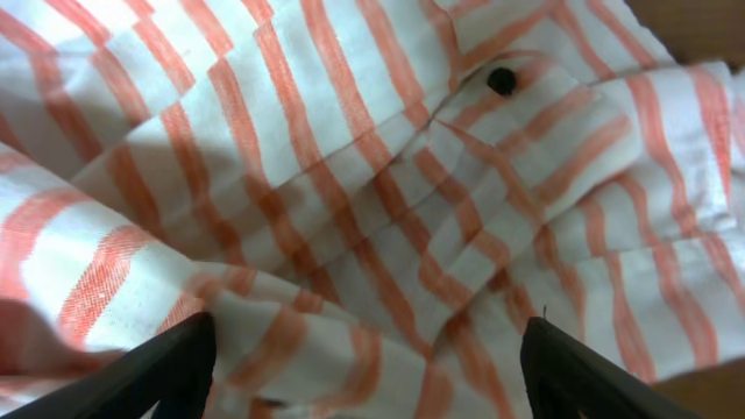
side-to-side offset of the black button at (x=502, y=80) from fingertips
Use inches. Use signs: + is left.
-2
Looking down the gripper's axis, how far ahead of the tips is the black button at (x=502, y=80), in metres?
0.11
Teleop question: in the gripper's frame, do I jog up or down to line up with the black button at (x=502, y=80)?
up
